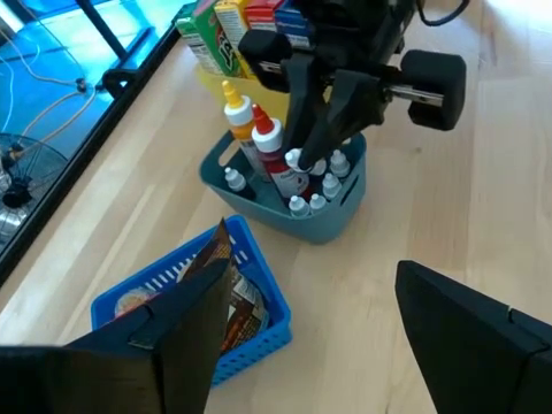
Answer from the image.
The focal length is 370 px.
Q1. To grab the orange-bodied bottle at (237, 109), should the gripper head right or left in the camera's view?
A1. left

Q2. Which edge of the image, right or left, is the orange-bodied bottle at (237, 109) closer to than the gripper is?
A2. left

